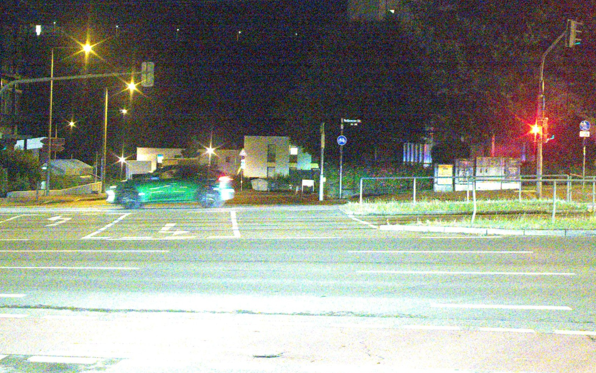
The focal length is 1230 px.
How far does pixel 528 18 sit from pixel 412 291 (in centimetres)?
3941

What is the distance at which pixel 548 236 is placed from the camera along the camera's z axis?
76.2 ft

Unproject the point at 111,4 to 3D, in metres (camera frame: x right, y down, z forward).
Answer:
(-4.75, -4.60, 31.34)

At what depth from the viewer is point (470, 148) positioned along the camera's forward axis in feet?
201

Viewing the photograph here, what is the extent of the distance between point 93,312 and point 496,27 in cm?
4262

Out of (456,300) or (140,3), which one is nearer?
(456,300)

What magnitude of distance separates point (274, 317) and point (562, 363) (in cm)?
350

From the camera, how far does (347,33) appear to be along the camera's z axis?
59748 mm

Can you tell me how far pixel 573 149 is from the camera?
57.9 metres

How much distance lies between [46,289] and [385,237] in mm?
10248

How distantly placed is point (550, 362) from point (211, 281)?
6.59 m

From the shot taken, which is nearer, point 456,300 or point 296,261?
point 456,300

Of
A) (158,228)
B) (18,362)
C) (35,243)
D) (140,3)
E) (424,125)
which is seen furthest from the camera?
(424,125)

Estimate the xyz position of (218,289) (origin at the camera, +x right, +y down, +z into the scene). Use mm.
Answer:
(-959, 1229, 14798)

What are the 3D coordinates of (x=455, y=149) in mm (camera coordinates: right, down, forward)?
(7882, -1844, 61356)

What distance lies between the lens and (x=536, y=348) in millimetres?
10604

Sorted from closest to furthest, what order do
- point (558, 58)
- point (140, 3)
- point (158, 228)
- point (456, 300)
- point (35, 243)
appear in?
1. point (456, 300)
2. point (35, 243)
3. point (158, 228)
4. point (140, 3)
5. point (558, 58)

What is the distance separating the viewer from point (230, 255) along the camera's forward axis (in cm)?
1986

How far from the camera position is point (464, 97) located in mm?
51892

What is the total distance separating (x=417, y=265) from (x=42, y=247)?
7.30 metres

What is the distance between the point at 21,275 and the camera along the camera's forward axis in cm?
1619

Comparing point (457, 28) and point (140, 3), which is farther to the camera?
point (457, 28)

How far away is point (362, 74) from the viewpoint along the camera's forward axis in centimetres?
5761
